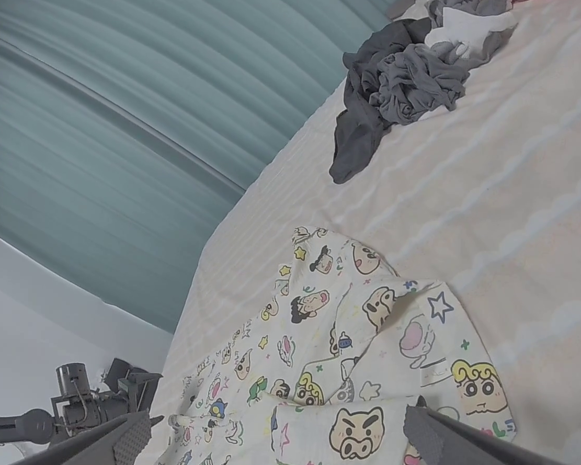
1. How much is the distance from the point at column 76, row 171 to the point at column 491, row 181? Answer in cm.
It's about 213.2 centimeters.
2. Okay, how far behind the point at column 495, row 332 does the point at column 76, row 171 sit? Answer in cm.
About 136.8 centimeters further away.
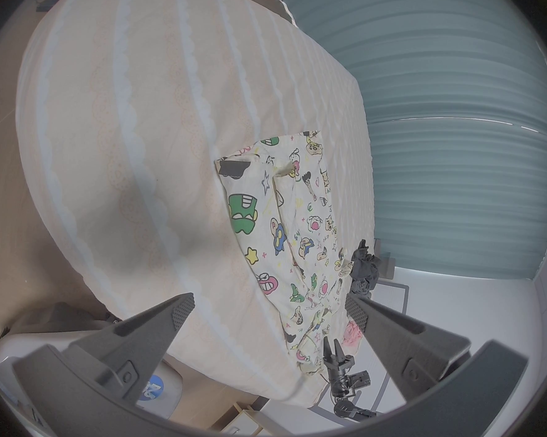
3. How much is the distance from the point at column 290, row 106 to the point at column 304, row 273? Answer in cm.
It's about 33.9 centimeters.
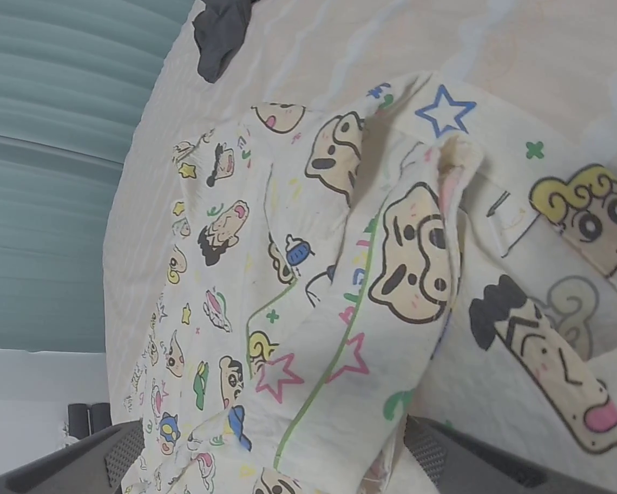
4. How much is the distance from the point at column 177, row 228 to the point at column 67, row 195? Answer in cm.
It's about 147.1 centimeters.
